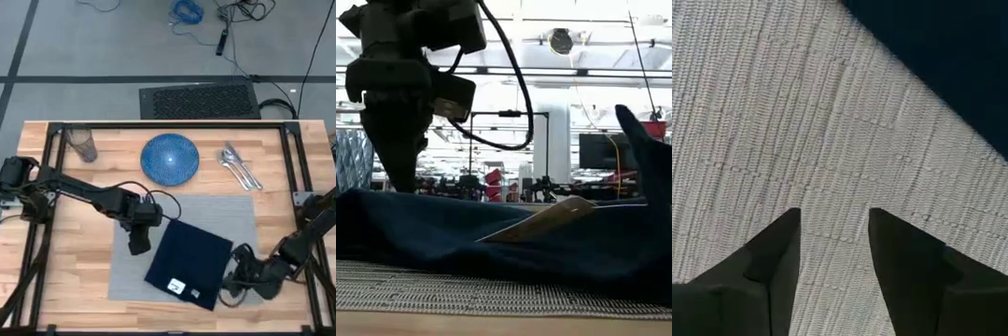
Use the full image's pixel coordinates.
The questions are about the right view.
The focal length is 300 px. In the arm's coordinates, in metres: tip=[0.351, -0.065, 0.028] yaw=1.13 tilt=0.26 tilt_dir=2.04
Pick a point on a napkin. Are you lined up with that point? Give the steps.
Napkin: at (993, 76)
Going straight down, the gripper lands at: (817, 199)
Gap right in the picture ≈ 0.085 m
Gap up in the picture ≈ 0.059 m
Picture right, in the arm's axes = (cos(yaw), sin(yaw)) = (cos(1.13), sin(1.13)) = (0.427, 0.904)
Picture up, in the arm's axes = (-sin(yaw), cos(yaw)) = (-0.904, 0.427)
Move = gap right × picture right + gap up × picture up = 0.085 × (0.427, 0.904) + 0.059 × (-0.904, 0.427) = (-0.017, 0.102) m
Goal = tip + move = (0.351, -0.065) + (-0.017, 0.102) = (0.334, 0.037) m
Distance to move = √((-0.017)² + 0.102²) = 0.103 m
Lined up (within 0.02 m)? 0.103 ≥ 0.02, so no
